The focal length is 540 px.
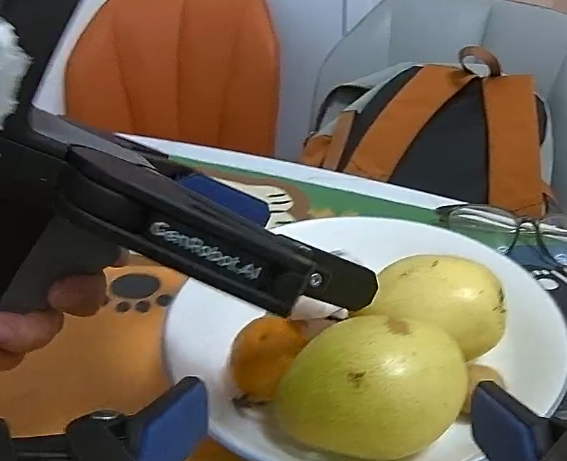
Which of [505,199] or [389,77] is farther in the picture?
[389,77]

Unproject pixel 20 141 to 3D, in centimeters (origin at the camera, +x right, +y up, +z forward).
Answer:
(-8.0, 2.7, 15.1)

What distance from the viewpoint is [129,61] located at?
111.5cm

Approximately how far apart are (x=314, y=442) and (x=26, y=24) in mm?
183

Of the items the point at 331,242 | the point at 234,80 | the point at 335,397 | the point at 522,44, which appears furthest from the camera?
the point at 234,80

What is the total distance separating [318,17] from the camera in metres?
1.07

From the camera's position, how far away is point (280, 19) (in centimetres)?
110.5

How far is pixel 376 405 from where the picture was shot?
0.20 metres

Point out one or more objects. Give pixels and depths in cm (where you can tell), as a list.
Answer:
- glasses [530, 224]
- white plate [549, 359]: 23.4 cm

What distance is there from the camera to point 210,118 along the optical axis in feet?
3.70

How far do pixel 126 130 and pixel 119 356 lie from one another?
0.93 meters

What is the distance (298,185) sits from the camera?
501mm

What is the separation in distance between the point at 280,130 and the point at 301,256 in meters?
1.02

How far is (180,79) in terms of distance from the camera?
113.3cm

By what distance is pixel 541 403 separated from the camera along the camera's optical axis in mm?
206

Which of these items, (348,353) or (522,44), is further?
(522,44)

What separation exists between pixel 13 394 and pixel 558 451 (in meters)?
0.28

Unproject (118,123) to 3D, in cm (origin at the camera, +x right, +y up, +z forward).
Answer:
(-36.1, 23.4, 113.4)
